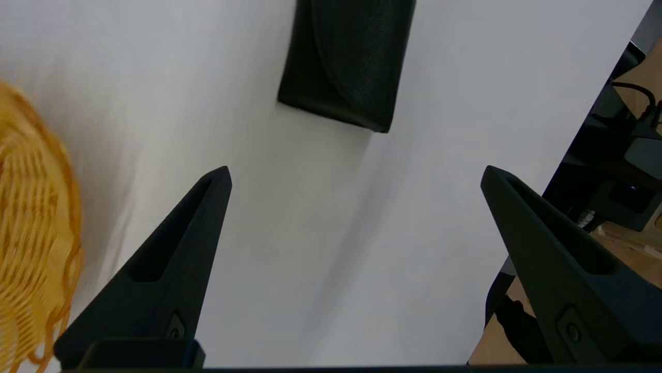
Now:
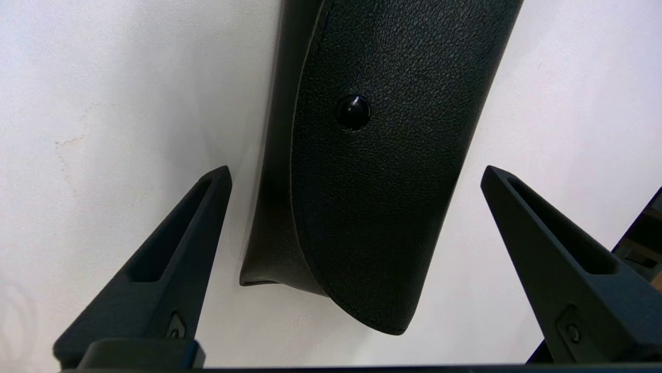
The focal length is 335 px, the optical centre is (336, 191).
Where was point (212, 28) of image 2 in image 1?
out of view
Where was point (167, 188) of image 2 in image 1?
[237, 27]
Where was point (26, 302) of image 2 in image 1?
[149, 98]
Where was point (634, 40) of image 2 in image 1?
out of view
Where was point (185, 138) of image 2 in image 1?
out of view
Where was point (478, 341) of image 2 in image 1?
[462, 212]
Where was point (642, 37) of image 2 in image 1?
out of view
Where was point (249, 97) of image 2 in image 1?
out of view
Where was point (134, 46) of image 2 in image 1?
out of view
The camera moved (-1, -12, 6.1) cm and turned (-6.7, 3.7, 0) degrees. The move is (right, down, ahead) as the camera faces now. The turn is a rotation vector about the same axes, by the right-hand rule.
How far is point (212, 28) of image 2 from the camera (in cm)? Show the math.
Same point in image 1: out of view, so can't triangulate
Depth by eye ≈ 10.5 cm
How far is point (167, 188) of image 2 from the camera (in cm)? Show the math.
Same point in image 1: (237, 27)
Lens distortion: small
Without the rotation = (237, 27) rotated by (6.7, -3.7, 0) degrees = (205, -29)
Disparity in y = -29 - 188 = -217 px
Pixels from centre = -29 - 191 = -220 px
Depth = (focal length × move down - pixels from centre × move ahead) / disparity = (335 × (-12) - (-220) × 6.1) / (-217) = (-4020 - (-1342)) / (-217) = -2678 / (-217) = 12.3 cm
